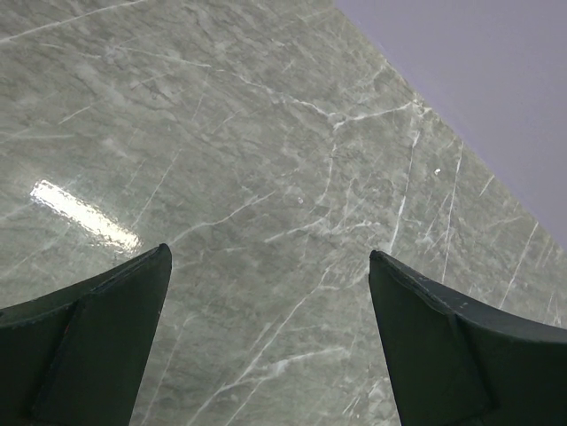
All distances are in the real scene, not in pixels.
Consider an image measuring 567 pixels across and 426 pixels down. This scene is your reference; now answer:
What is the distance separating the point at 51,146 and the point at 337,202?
0.298 meters

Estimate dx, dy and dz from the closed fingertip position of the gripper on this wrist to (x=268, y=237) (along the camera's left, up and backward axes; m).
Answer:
(0.008, -0.006, -0.225)

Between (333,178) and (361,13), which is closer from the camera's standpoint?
(333,178)

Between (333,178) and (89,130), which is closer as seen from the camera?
(89,130)

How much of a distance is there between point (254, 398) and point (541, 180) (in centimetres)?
56.4

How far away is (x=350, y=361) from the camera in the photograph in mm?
401

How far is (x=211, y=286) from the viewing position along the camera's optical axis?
13.27 inches

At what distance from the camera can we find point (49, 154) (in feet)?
0.942

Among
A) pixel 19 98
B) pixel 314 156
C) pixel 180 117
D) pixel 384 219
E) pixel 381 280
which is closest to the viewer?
pixel 381 280

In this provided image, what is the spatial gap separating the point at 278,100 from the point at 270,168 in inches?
3.31

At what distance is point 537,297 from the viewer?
0.611 m

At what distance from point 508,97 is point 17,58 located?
0.570 meters

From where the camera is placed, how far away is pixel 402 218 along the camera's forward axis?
0.476 metres

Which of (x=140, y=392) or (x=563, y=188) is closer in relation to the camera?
(x=140, y=392)

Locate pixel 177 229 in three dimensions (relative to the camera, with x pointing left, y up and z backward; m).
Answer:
(0.099, -0.013, -0.329)

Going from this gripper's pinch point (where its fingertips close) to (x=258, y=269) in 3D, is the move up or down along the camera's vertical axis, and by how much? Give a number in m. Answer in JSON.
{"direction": "down", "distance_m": 0.039}

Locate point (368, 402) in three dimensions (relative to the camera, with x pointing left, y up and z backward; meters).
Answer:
(-0.102, -0.221, -0.406)

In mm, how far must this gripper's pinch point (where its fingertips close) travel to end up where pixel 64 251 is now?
219

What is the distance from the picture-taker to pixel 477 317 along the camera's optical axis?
0.256 ft

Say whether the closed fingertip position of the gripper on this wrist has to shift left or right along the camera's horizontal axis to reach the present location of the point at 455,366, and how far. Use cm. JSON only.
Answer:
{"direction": "right", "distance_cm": 4.4}

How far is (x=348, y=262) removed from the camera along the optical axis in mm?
421

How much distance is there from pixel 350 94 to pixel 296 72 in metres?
0.084

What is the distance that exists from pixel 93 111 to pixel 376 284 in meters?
0.293

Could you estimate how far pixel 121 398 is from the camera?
4.22 inches

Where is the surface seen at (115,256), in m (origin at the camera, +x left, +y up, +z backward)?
(0.145, -0.036, -0.300)

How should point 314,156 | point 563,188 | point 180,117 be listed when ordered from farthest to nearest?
1. point 563,188
2. point 314,156
3. point 180,117

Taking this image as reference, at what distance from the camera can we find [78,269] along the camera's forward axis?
28.5cm
